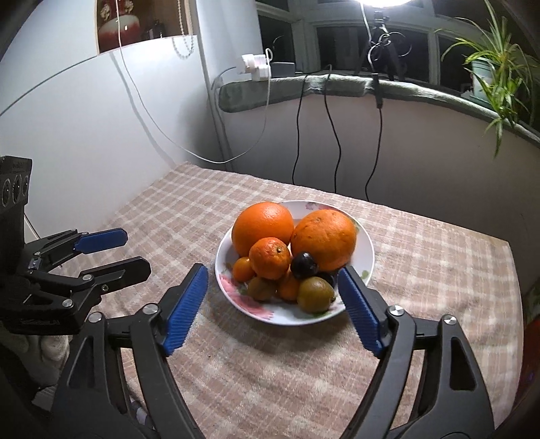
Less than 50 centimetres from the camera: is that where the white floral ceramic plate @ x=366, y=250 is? Yep.
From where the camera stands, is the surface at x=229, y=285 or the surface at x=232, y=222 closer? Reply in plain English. the surface at x=229, y=285
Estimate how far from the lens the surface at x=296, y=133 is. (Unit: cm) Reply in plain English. 47.4 centimetres, roughly.
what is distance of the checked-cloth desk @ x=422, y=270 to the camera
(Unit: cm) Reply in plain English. 20.5 centimetres or so.
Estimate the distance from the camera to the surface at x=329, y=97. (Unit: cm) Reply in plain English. Its depth is about 37.3 centimetres.
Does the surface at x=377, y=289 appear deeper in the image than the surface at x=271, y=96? Nope.
